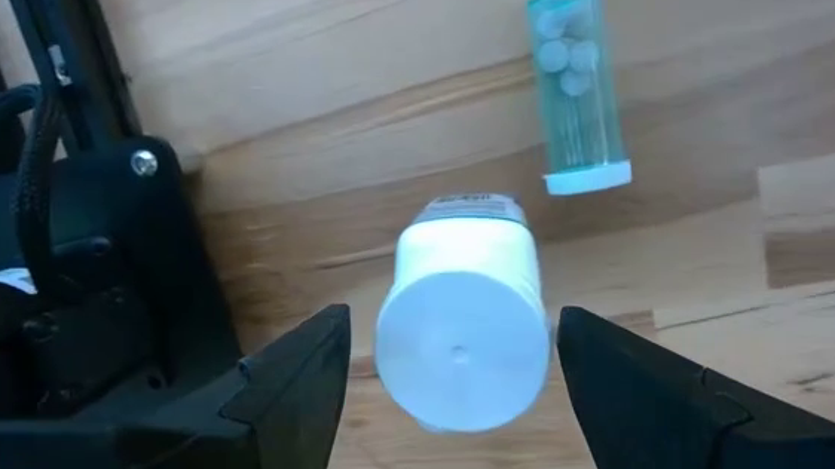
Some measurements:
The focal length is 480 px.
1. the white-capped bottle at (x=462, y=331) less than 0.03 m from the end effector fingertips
yes
